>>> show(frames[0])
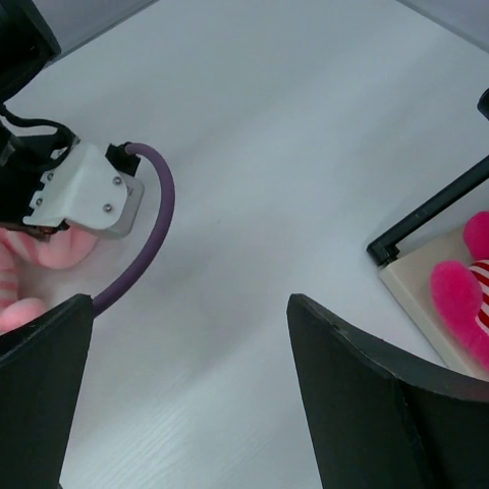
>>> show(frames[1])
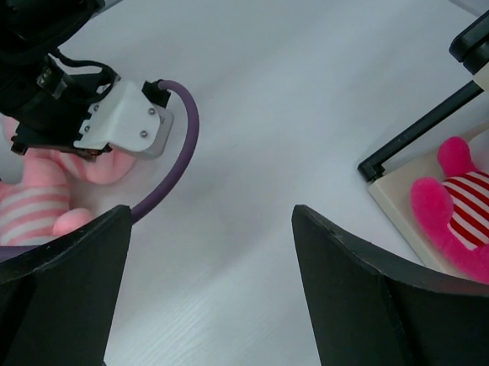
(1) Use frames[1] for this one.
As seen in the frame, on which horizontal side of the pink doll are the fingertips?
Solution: Left
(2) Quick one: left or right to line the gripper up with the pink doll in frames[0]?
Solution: Right
